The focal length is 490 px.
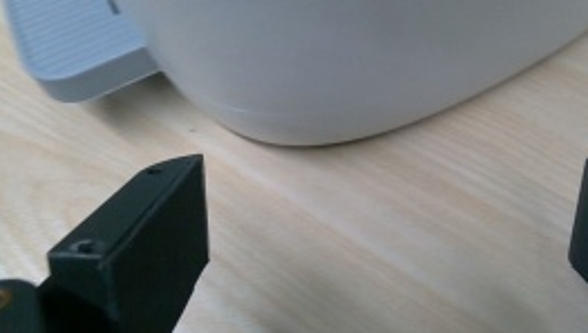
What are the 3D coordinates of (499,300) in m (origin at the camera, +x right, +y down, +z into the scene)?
(0.048, 0.032, 0.111)

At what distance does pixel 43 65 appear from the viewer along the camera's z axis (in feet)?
0.439

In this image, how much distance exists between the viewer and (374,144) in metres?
0.137

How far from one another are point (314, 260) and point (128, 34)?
0.078m

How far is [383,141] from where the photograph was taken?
0.137m

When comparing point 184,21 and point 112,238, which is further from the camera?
point 184,21

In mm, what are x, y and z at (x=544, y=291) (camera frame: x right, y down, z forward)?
(59, 30, 110)

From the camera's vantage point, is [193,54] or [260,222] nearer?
[193,54]

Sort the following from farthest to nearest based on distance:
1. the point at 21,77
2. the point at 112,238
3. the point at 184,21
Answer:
the point at 21,77 > the point at 184,21 > the point at 112,238

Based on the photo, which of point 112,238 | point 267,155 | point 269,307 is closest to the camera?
point 112,238

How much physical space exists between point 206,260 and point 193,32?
4.7 centimetres

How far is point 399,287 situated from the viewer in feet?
0.385

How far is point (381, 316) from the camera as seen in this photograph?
115 mm

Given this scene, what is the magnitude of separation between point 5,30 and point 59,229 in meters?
0.093

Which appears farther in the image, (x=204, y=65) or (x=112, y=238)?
(x=204, y=65)

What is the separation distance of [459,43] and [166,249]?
0.081 meters

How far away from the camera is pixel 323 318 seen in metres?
0.117

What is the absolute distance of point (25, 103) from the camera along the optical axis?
0.169 m

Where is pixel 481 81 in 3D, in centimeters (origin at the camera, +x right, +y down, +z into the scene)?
(5.2, -2.4, 12.9)

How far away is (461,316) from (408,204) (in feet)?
0.100

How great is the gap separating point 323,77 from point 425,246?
0.050m

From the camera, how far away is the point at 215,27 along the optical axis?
0.326 ft

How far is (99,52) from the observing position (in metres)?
0.133
